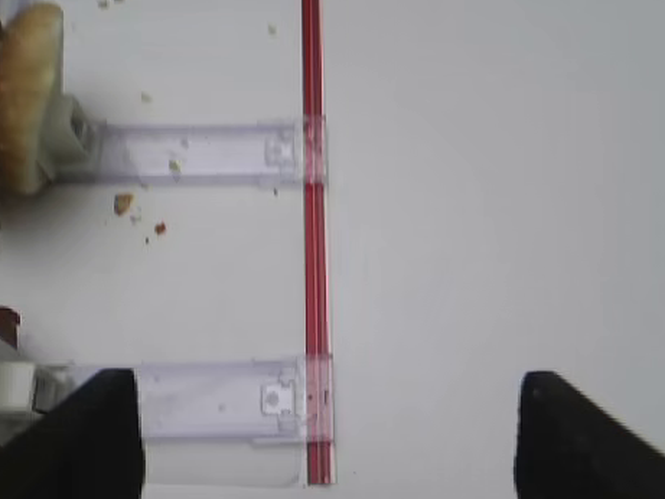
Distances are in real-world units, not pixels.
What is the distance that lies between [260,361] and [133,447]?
20.6 cm

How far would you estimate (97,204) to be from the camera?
0.351m

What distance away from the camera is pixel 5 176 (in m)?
0.302

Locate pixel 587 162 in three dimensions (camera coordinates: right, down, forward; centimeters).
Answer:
(13.3, -4.6, 36.8)

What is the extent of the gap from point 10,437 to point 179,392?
6.8cm

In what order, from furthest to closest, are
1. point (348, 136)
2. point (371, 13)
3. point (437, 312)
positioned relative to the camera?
point (371, 13) → point (348, 136) → point (437, 312)

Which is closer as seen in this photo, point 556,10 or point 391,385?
point 391,385

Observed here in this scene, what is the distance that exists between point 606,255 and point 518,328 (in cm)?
6.0

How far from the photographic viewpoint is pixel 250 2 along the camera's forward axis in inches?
16.03

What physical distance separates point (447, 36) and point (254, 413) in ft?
0.770

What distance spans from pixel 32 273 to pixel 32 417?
0.081 m

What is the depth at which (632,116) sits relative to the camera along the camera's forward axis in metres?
0.380

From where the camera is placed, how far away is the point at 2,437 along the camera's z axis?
276 millimetres

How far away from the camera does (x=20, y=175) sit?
0.301 meters

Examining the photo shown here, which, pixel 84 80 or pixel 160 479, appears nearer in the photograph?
pixel 160 479

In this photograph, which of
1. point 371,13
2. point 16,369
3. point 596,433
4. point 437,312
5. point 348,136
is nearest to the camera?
point 596,433

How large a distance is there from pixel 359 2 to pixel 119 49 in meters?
0.140

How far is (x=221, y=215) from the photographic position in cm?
35.0

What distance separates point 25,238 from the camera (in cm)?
34.3

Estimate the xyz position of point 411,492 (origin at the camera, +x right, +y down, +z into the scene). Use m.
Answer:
(0.033, 0.103, 0.302)

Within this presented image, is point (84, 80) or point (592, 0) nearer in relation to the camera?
point (84, 80)

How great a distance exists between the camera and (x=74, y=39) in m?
0.393

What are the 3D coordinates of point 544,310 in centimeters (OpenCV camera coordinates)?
(10.0, 2.9, 33.5)
